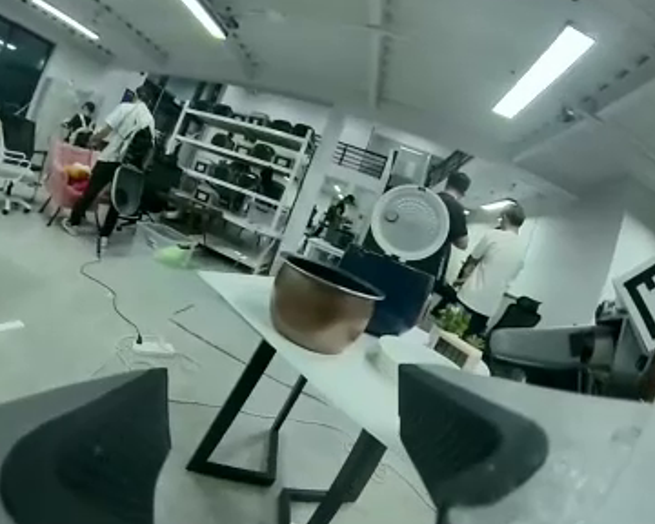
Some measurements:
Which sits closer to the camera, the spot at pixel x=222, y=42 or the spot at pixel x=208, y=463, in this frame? the spot at pixel x=208, y=463
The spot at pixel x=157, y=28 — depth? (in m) approx. 2.63 m
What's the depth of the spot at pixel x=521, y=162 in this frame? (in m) approx. 3.27 m
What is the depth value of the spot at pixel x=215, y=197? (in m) approx. 3.53 m
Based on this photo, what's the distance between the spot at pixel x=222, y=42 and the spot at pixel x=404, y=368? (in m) approx. 4.06 m
